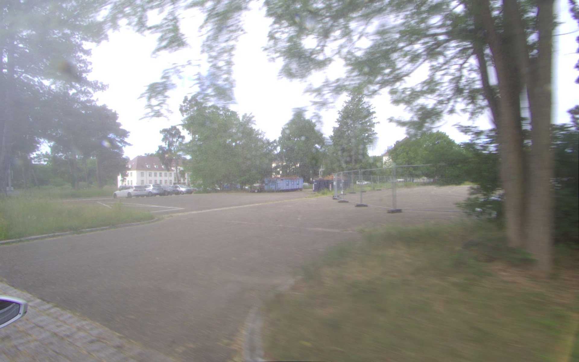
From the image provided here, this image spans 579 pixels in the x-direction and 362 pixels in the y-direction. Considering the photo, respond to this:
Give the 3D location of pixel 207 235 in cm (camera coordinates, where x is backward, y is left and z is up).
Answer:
(-841, 235, -133)

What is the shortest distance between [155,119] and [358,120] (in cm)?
279

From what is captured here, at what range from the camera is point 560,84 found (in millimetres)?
3426

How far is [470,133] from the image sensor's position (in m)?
5.98

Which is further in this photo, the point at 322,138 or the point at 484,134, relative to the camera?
the point at 484,134

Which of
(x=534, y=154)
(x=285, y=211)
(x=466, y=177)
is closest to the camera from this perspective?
(x=534, y=154)

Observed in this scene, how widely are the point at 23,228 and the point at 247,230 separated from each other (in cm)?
690

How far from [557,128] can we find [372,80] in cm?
307

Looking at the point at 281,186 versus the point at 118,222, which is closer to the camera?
the point at 118,222

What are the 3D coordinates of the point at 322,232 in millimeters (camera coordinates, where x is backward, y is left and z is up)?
(-8796, -959, -1310)

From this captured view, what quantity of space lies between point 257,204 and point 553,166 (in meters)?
17.4

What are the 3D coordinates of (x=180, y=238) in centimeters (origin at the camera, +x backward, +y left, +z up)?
(-789, 291, -134)

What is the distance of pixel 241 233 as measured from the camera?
8.53 m

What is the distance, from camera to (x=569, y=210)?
4459mm

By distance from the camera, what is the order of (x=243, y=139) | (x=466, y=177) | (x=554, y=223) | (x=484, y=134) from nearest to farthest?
(x=554, y=223) < (x=484, y=134) < (x=466, y=177) < (x=243, y=139)

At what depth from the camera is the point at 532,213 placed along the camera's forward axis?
3.75 meters

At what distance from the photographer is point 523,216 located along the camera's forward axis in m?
3.91

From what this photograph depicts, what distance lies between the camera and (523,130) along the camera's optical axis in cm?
396

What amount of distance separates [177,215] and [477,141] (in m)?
12.6

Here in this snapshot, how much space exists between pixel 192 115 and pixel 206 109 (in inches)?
7.9

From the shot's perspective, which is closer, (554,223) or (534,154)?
(554,223)

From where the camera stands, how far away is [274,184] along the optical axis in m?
38.1

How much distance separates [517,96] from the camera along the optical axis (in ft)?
13.3
